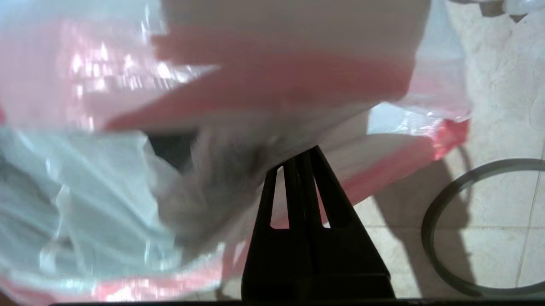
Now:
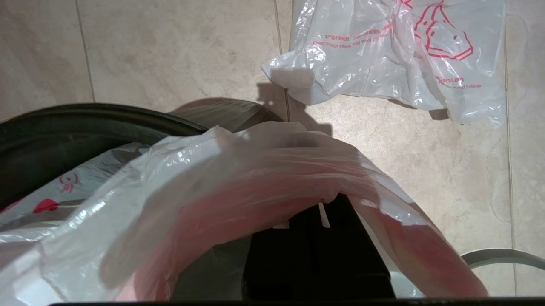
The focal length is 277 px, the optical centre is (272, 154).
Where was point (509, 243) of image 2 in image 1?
[539, 152]
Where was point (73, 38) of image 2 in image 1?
out of view
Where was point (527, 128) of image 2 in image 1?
out of view
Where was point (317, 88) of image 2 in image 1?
out of view
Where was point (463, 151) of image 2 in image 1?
[510, 54]
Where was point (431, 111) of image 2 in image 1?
[482, 6]
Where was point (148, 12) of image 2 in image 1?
out of view
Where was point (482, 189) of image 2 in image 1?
[523, 96]
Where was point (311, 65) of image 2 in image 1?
out of view
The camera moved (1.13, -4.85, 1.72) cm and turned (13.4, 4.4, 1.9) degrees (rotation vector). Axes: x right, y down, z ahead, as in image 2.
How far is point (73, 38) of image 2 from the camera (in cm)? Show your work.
Match in image 1: out of view, so can't triangulate
Depth by eye ≈ 42.4 cm
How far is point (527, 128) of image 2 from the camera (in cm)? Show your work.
Match in image 1: out of view, so can't triangulate
Depth by eye ≈ 37.3 cm
